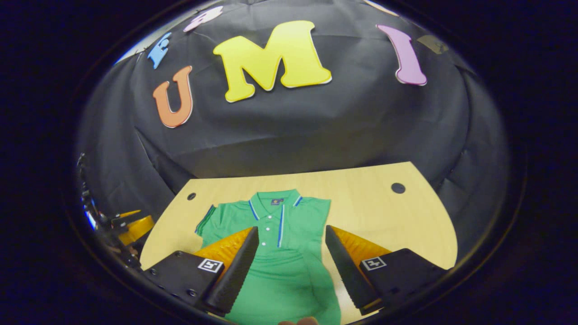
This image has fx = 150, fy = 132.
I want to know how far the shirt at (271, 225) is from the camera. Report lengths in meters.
0.385 meters

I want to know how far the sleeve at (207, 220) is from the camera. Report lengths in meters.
0.424 meters

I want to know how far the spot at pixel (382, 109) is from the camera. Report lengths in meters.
0.367 meters

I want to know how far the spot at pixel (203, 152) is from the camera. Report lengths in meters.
0.565 meters

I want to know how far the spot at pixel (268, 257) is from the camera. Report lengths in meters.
0.296 meters

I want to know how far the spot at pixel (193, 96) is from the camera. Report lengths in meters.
0.409 meters

